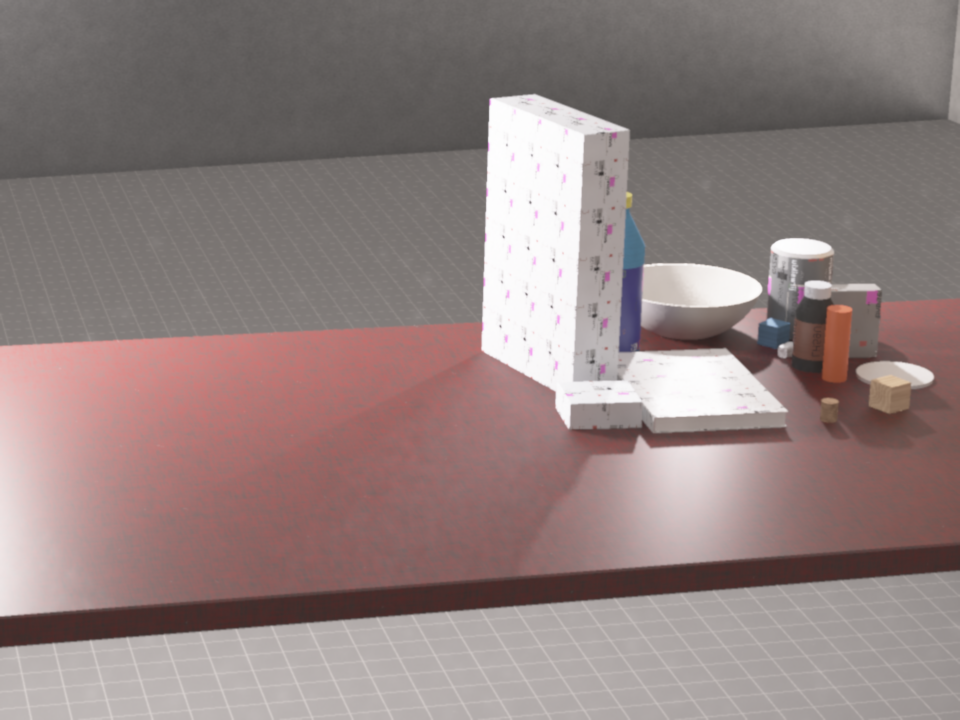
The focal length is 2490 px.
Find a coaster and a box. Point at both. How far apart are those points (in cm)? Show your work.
Coaster: pixel (896, 370), depth: about 285.8 cm
Box: pixel (599, 405), depth: about 264.0 cm
Difference across the image: about 35.4 cm
Depth difference = 285.8 - 264.0 = 21.8 cm
Distance = sqrt(difference across the image^2 + depth difference^2) = sqrt(35.4^2 + 21.8^2) = 41.6 cm
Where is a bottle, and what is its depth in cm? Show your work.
Location: (811, 327)
Edge pixels: (803, 371), (818, 281)
Apparent span = sqrt((818 - 803)^2 + (371 - 281)^2) = 91 px
Real span: about 10.5 cm
Depth = focal length * real span / apparent span = 2490 * 10.5 / 91 = 287.3 cm
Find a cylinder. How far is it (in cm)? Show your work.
Location: (837, 343)
Edge pixels: (834, 381), (840, 305)
Apparent span = sqrt((840 - 834)^2 + (381 - 305)^2) = 76 px
Real span: about 8.9 cm
Depth = focal length * real span / apparent span = 2490 * 8.9 / 76 = 291.6 cm
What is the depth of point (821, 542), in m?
2.366
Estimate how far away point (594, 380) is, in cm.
274.3
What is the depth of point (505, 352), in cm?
284.5
